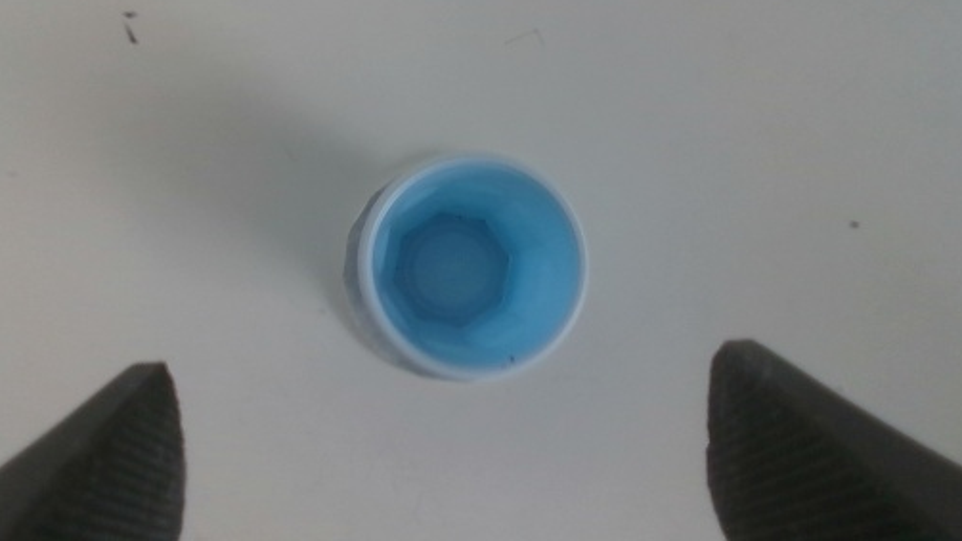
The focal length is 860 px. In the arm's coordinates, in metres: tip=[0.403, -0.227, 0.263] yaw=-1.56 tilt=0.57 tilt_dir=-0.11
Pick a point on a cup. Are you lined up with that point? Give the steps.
Cup: at (471, 259)
Where the gripper would land: (404, 378)
Gap right in the image ≈ 0.028 m
Gap up in the image ≈ 0.045 m
Image right, in the arm's axes = (cos(yaw), sin(yaw)) = (cos(-1.56), sin(-1.56)) = (0.011, -1.000)
Image up, in the arm's axes = (-sin(yaw), cos(yaw)) = (1.000, 0.011)
Move = gap right × image right + gap up × image up = 0.028 × (0.011, -1.000) + 0.045 × (1.000, 0.011) = (0.045, -0.028) m
Target = tip + move = (0.403, -0.227) + (0.045, -0.028) = (0.448, -0.255) m
Distance to move = √(0.045² + (-0.028)²) = 0.053 m
Lined up (within 0.02 m)? 0.053 ≥ 0.02, so no
